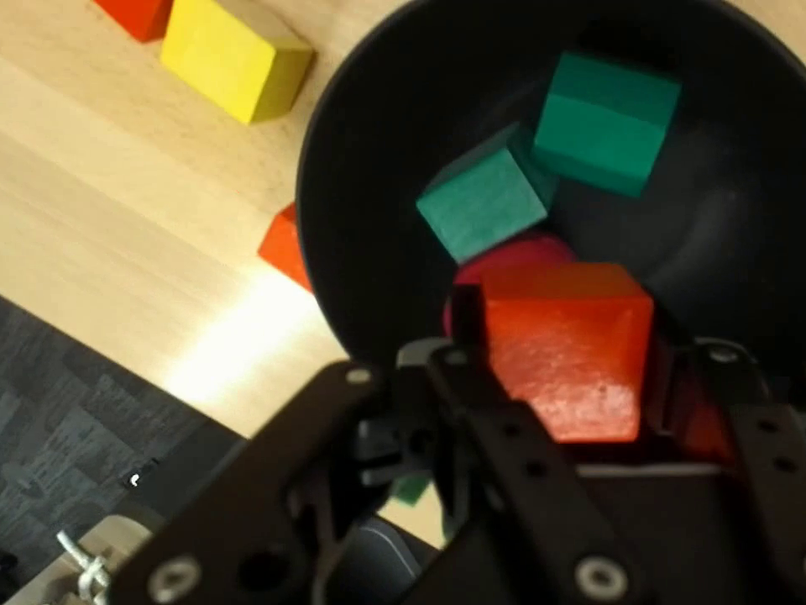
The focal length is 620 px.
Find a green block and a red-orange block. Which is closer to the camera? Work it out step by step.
Green block: at (610, 103), depth ≈ 18.2 cm
Red-orange block: at (570, 312), depth ≈ 14.4 cm
Depths: 14.4 < 18.2
Closer to the camera: red-orange block
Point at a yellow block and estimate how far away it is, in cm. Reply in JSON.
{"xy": [234, 51], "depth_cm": 21.5}
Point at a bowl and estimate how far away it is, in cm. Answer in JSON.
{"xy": [741, 234], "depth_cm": 21.4}
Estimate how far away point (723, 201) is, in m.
0.217
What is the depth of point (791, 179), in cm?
17.9
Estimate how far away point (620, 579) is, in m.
0.067
